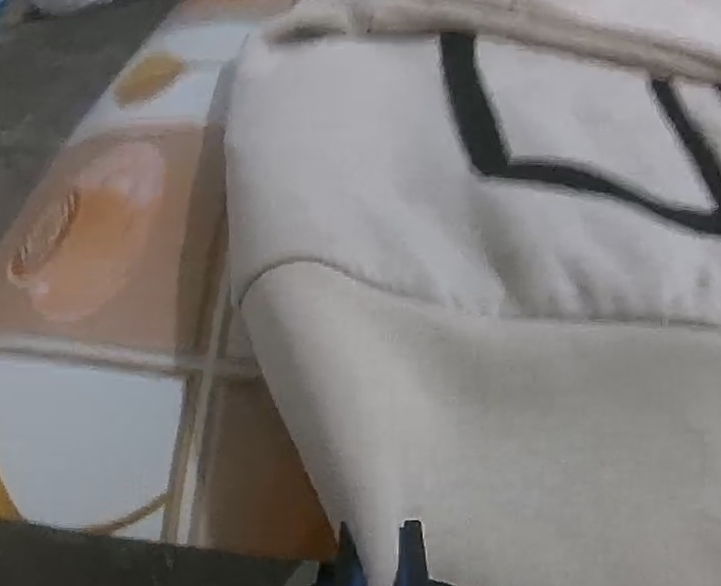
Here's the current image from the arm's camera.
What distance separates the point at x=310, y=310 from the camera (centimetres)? 14.4 centimetres
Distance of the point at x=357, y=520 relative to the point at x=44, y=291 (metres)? 0.114 metres
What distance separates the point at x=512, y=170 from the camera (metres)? 0.201 metres
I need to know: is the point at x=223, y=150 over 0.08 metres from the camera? yes
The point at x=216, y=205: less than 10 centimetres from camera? no
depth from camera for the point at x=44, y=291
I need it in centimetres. 16.7 centimetres
